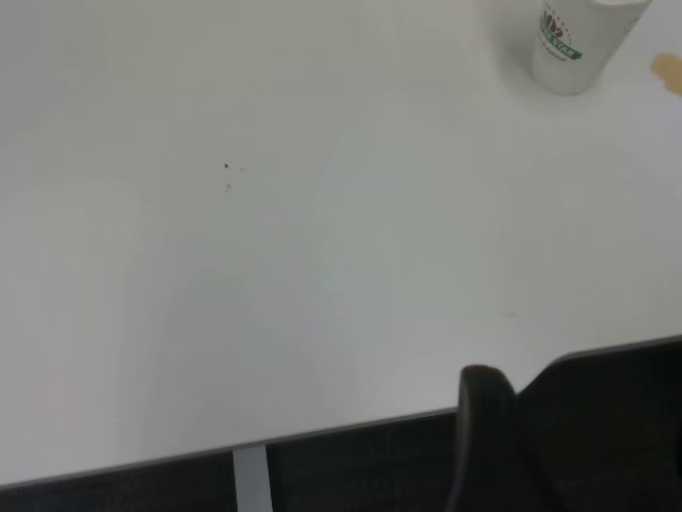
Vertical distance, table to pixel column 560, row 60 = 4.4 cm
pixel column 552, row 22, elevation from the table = 7.4 cm
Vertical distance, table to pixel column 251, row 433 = 0.0 cm
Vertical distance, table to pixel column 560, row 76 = 2.4 cm
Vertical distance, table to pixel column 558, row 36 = 6.7 cm
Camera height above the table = 47.7 cm
